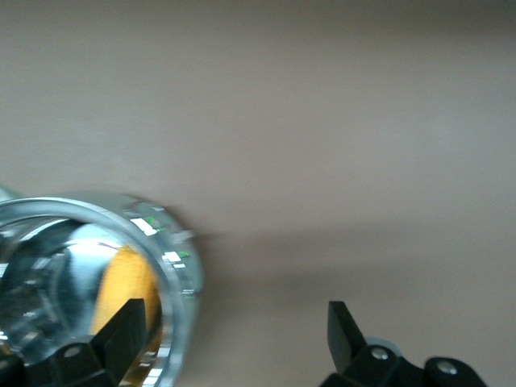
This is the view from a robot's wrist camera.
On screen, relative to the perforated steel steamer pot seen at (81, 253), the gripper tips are lower.
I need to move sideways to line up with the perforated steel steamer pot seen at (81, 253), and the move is 19.9 cm to the left.
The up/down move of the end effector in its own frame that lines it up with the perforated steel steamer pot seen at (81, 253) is 3.4 cm down.
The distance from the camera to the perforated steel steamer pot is 36.8 cm.
